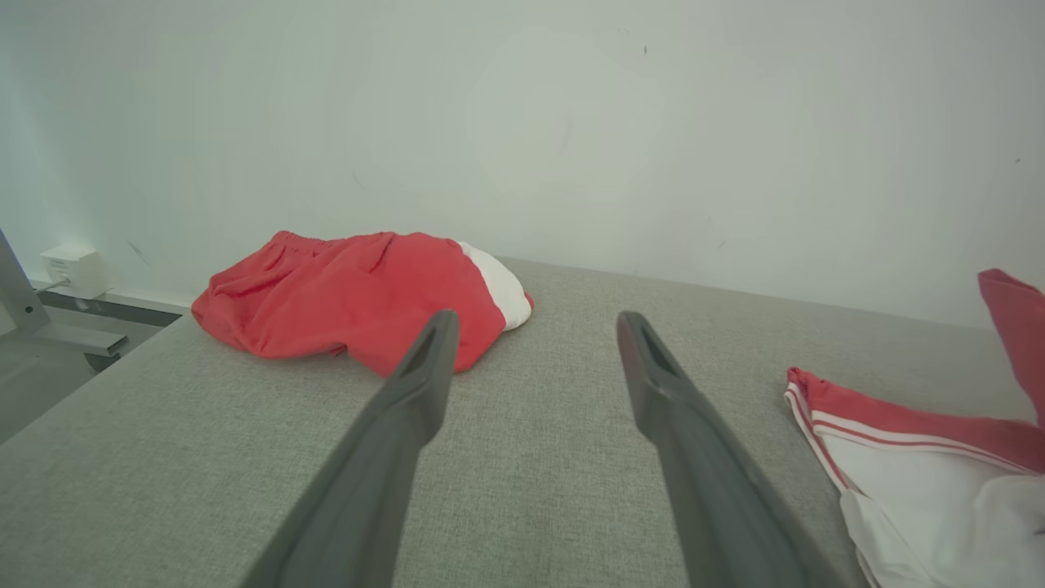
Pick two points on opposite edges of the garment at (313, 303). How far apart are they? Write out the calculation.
Real size ≈ 26.9 cm
Opposite edges: (193, 303), (531, 303)
Size in pixels = 531 - 193 = 338 px
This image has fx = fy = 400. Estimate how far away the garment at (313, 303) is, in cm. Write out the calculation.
Depth = focal length * real size / size in pixels = 400 * 26.9 / 338 = 31.8 cm
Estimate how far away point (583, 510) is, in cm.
20.2
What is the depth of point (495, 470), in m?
0.216
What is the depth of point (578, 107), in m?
0.546
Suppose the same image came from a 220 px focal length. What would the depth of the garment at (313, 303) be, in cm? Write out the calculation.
Depth = focal length * real size / size in pixels = 220 * 26.9 / 338 = 17.5 cm
